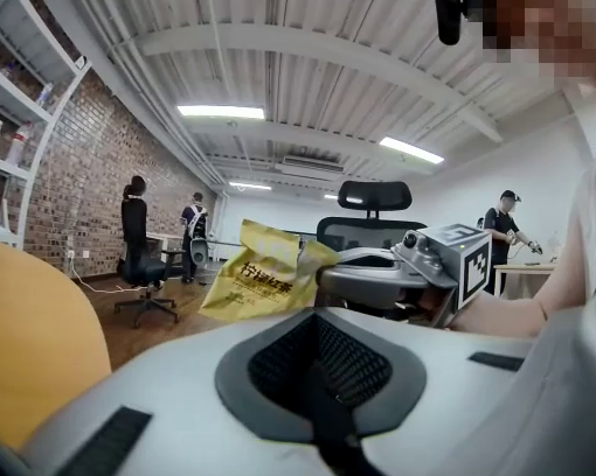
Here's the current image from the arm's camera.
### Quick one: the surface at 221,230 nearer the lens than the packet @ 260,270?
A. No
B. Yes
A. No

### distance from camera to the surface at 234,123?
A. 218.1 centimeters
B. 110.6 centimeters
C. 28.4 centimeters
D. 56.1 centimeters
A. 218.1 centimeters

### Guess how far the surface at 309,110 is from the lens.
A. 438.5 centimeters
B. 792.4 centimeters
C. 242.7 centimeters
C. 242.7 centimeters

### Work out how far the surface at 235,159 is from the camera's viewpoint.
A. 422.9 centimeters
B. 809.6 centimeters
A. 422.9 centimeters

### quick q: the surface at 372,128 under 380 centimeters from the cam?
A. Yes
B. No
A. Yes

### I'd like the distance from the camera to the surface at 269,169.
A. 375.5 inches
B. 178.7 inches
B. 178.7 inches

